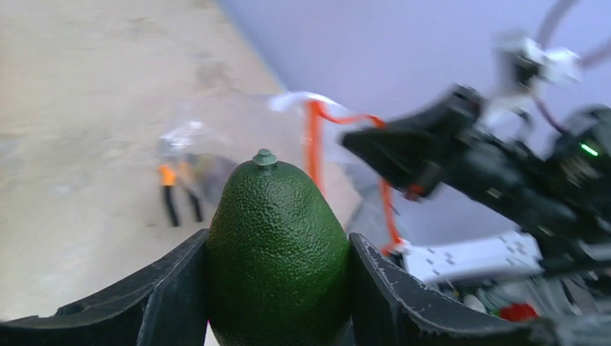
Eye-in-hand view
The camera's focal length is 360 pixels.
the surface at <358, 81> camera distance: 78.8 cm
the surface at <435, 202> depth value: 85.2 cm
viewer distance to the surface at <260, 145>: 69.1 cm
